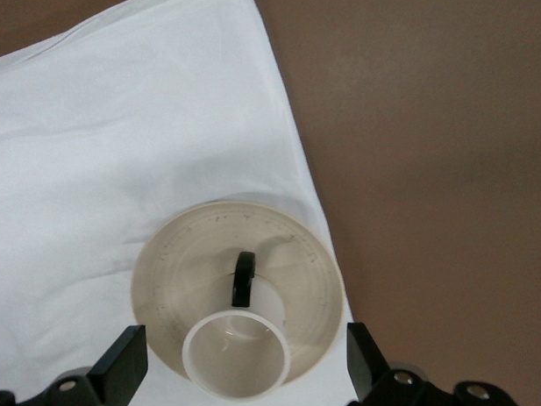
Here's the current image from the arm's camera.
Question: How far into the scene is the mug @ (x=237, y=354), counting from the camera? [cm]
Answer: I'd estimate 36.8 centimetres.

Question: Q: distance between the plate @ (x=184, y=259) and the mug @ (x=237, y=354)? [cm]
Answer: Roughly 11.9 centimetres.

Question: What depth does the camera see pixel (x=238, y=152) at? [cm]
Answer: I'd estimate 34.7 centimetres.

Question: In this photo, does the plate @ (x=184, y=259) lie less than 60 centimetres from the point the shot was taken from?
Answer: yes

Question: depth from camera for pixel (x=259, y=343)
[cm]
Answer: Pixel (x=259, y=343) sits about 37.7 centimetres away.

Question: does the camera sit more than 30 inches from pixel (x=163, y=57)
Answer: no

